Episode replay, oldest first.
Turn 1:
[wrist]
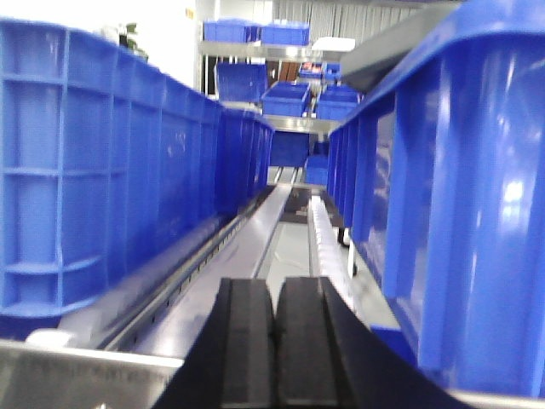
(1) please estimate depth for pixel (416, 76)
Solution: roughly 22.6 centimeters
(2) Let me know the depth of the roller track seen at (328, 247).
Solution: roughly 47.2 centimeters
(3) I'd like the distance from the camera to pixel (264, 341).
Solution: roughly 8.5 centimeters
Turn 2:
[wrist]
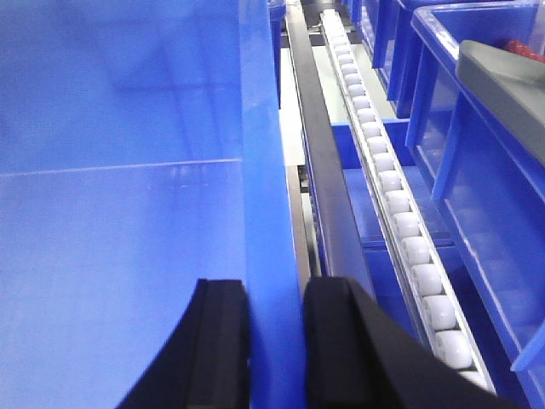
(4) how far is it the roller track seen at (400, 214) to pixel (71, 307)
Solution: roughly 33.5 centimeters
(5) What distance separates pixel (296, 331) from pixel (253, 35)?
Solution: roughly 17.6 centimeters
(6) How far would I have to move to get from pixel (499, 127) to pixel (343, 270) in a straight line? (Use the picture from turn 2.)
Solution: roughly 15.9 centimeters
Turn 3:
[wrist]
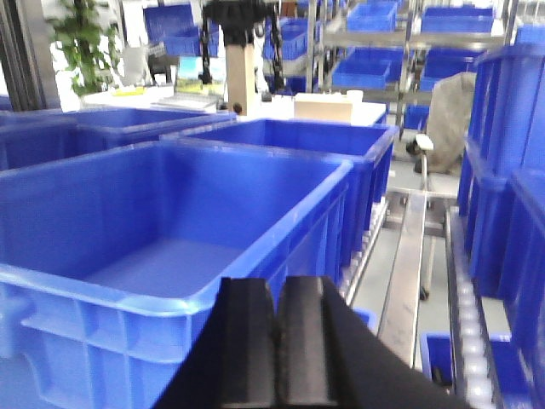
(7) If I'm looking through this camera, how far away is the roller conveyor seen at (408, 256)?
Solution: roughly 66.1 centimeters
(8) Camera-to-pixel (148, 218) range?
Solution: roughly 64.3 centimeters
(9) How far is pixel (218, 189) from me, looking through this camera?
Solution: roughly 63.2 centimeters
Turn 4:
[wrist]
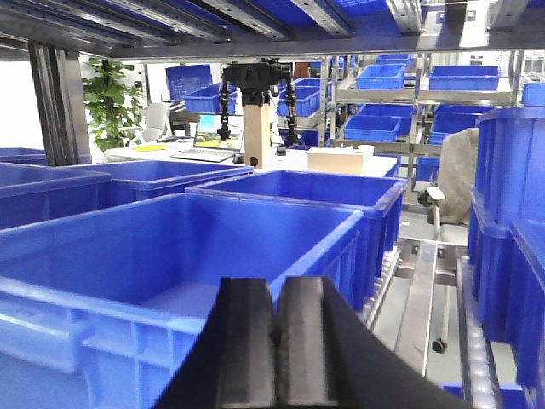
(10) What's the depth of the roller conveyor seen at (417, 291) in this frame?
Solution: roughly 73.6 centimeters
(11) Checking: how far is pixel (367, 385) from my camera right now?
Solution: roughly 7.1 centimeters
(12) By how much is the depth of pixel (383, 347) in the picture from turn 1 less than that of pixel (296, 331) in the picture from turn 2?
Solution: 2.7 centimeters
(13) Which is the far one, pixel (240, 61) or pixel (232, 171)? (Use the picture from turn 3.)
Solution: pixel (240, 61)
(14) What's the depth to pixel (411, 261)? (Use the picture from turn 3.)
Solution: roughly 64.5 centimeters
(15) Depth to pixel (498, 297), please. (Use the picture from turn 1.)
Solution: roughly 17.9 centimeters
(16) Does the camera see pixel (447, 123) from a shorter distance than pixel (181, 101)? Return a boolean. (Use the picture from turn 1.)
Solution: true
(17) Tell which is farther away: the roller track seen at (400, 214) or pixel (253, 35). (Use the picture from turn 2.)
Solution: the roller track seen at (400, 214)
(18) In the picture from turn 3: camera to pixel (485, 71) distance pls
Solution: roughly 70.9 centimeters
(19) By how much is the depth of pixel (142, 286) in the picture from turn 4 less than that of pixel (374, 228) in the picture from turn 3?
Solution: 23.0 centimeters
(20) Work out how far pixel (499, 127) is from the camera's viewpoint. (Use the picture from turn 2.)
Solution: roughly 30.7 centimeters
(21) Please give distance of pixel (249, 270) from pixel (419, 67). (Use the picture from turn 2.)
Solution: roughly 43.0 centimeters
